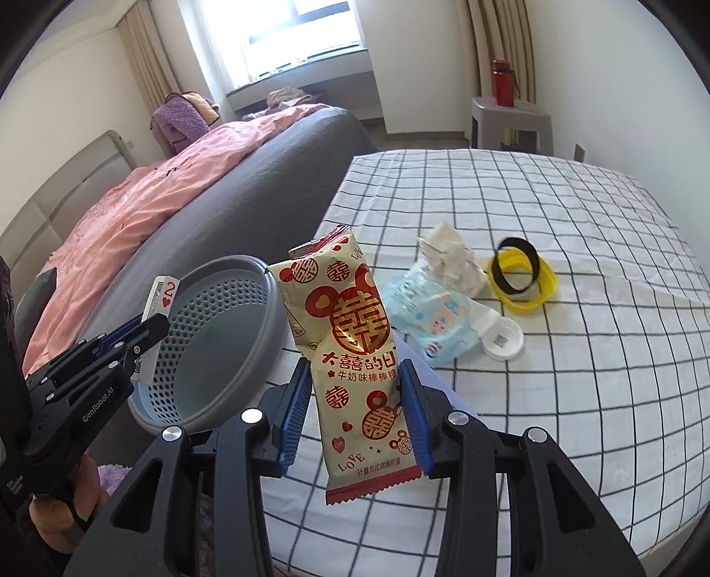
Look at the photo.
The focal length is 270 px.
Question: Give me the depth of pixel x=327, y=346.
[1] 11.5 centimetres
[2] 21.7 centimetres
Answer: 1

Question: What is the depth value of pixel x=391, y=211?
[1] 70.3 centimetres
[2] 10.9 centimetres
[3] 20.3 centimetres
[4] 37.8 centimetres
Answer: 4

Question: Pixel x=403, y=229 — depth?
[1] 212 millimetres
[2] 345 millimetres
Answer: 2

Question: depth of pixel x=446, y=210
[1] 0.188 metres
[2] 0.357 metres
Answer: 2

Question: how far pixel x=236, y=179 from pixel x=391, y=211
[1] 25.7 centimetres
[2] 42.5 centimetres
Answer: 2

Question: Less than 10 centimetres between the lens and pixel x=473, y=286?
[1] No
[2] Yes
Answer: 1

